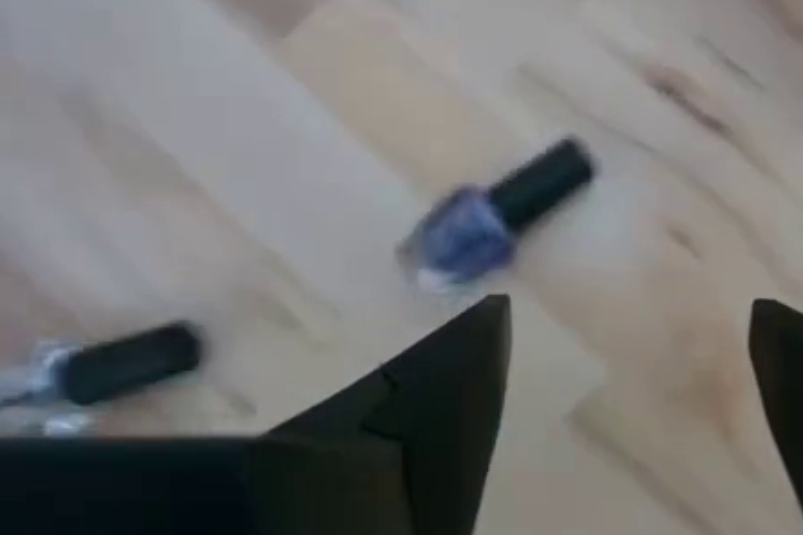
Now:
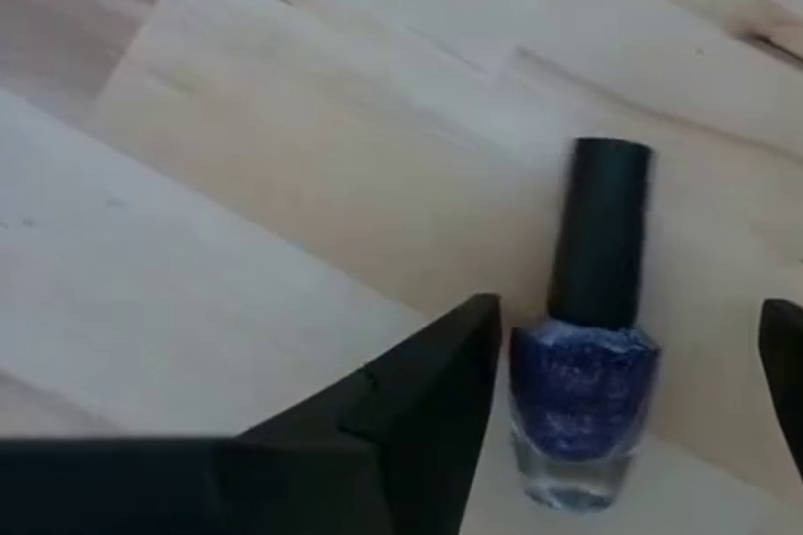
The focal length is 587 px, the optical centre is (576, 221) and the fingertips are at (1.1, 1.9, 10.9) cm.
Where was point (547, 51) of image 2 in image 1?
[538, 72]
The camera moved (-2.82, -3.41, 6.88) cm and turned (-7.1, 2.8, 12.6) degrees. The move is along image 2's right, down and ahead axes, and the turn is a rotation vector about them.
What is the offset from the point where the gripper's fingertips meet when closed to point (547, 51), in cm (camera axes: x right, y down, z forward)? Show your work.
In image 1: (538, 72)
Lens distortion: small
Corrected for the turn = (538, 72) rotated by (7.1, -2.8, -12.6) degrees = (466, 7)
Parallax in x = 466 - 547 = -81 px
Pixels from centre = 466 - 576 = -110 px
Depth = (focal length * move right - pixels from centre * move ahead) / parallax = (587 * (-2.82) - (-110) * 6.88) / (-81) = (-1655.34 - (-756.8)) / (-81) = -898.54 / (-81) = 11.1 cm
Right of the camera = (x - centre x) * depth / focal length = (547 - 576) * 11.1 / 587 = -0.5 cm
Down from the camera = (y - centre y) * depth / focal length = (51 - 221) * 11.1 / 587 = -3.2 cm
From the fingertips = (right, down, depth) - fingertips = (-0.5, -3.2, 11.1) - (1.1, 1.9, 10.9) = (-1.6, -5.1, 0.2) cm
Is that point where the fingertips would close? no
